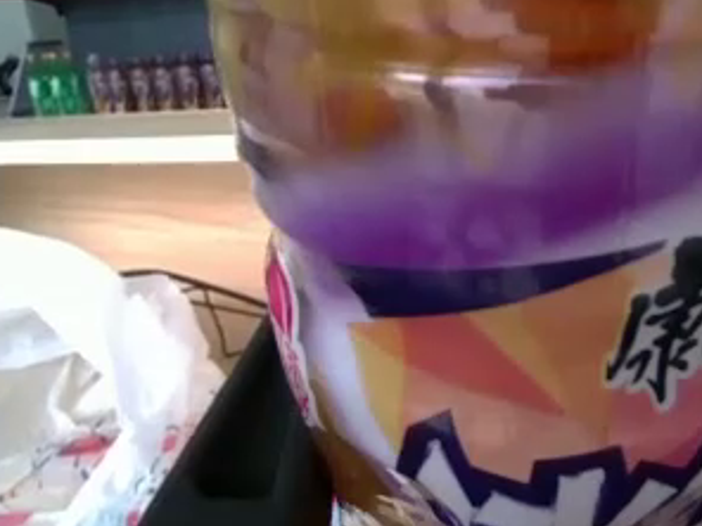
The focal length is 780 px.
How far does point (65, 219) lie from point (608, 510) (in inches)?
30.58

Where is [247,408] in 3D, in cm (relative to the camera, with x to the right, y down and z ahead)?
(-1.2, 1.7, 9.2)

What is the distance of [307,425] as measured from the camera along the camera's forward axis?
0.286 ft

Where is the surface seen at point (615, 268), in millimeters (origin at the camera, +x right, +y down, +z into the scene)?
(21, 0, 58)

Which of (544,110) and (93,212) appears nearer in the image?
(544,110)

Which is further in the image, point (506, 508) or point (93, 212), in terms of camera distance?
point (93, 212)

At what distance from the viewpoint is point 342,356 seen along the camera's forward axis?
0.07 m

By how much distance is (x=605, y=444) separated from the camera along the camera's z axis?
66 mm

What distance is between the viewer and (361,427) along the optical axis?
74mm

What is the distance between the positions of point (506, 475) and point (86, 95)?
7.093ft

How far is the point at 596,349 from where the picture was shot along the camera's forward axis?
0.203 feet

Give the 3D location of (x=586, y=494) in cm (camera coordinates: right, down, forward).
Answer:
(2.2, 2.1, 6.8)

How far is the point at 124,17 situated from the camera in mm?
2145

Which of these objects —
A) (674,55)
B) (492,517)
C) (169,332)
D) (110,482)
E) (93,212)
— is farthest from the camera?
(93,212)

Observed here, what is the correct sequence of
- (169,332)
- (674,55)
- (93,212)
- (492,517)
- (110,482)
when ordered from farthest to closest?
1. (93,212)
2. (169,332)
3. (110,482)
4. (492,517)
5. (674,55)

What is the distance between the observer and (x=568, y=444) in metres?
0.07

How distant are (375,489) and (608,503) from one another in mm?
23

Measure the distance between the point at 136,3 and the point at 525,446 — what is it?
223.4cm

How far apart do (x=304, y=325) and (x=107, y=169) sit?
0.70 m

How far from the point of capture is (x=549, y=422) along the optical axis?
6.5 cm

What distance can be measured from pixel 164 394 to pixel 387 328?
0.41 m

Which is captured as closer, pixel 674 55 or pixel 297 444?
pixel 674 55

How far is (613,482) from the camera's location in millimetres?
68
